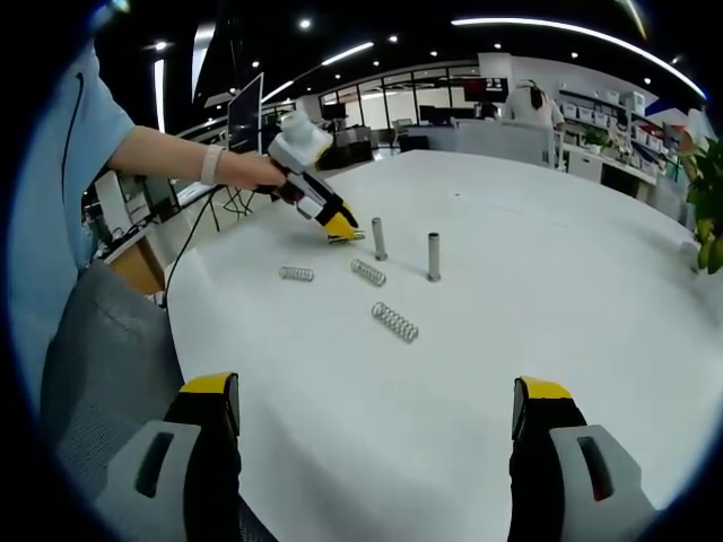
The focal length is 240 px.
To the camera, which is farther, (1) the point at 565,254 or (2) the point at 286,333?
(1) the point at 565,254

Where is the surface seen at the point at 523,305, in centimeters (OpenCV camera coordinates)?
(16.4, 3.2, 21.9)

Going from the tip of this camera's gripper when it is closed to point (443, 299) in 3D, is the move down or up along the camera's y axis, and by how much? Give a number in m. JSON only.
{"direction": "up", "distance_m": 0.036}

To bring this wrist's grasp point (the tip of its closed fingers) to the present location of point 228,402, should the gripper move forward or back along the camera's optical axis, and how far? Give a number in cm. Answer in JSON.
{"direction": "back", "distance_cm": 6.8}

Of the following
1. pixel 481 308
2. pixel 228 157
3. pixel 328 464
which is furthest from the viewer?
pixel 228 157

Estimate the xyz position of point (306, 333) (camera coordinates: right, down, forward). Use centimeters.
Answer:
(-6.6, 5.9, 23.6)

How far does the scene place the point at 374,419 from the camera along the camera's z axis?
0.156 metres

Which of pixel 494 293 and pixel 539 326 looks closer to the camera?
pixel 539 326

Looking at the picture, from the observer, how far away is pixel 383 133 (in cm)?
488.6

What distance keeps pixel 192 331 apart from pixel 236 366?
0.390 feet

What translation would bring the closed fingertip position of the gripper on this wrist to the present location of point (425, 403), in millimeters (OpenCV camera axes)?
(37, 35, 35)

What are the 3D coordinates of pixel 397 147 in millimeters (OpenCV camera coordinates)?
(583, -2882, 4802)

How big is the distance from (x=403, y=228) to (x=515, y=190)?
0.362 meters

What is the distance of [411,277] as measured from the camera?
0.285 m

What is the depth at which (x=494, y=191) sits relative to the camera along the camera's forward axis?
1.650 feet

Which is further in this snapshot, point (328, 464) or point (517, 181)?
point (517, 181)

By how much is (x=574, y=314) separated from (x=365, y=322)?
234mm

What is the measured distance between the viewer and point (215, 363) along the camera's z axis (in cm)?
21.3

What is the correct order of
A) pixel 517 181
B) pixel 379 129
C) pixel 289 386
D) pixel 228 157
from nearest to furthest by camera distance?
pixel 289 386, pixel 228 157, pixel 517 181, pixel 379 129

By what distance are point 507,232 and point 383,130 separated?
5588 mm

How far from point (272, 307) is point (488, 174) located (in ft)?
2.296

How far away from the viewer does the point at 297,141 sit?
0.877 ft

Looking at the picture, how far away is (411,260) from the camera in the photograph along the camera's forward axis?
31.4 centimetres

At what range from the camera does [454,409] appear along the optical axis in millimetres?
152

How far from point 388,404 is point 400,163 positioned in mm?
869

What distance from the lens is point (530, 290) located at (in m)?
0.233

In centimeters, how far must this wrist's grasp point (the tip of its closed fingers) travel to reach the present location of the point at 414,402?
5.9
